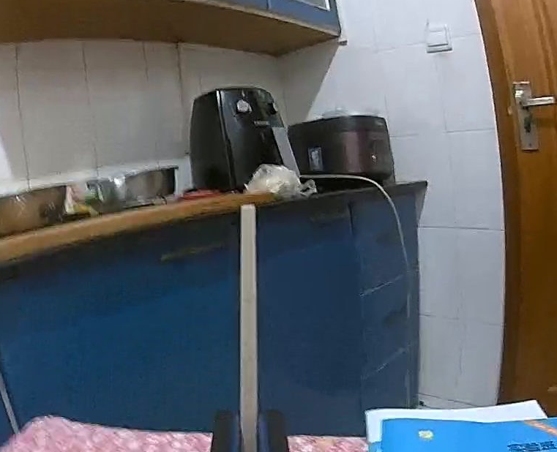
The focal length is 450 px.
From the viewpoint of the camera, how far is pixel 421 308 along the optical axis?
4.765ft

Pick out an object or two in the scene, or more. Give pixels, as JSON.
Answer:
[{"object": "chopstick", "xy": [247, 328]}]

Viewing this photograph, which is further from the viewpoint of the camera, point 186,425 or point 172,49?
point 172,49

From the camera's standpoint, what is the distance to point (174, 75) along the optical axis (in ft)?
4.39

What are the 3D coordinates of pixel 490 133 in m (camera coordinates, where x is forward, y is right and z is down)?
(1.221, 0.626, -0.297)

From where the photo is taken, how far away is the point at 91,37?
1112mm

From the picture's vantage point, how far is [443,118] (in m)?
1.32

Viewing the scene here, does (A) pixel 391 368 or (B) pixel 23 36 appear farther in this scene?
(A) pixel 391 368

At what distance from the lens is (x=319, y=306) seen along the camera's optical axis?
1025 mm

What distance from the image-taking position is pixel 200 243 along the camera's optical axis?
77.4 cm

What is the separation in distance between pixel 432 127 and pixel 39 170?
1.14 meters

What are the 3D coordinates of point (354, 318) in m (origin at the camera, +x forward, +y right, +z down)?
(1.134, 0.198, 0.235)

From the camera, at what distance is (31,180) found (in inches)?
39.66

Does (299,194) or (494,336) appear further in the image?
(494,336)

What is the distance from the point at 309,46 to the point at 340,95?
23.2cm

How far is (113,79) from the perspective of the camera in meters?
1.18

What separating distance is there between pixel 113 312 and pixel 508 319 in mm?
1096

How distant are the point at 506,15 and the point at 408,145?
54.8 centimetres
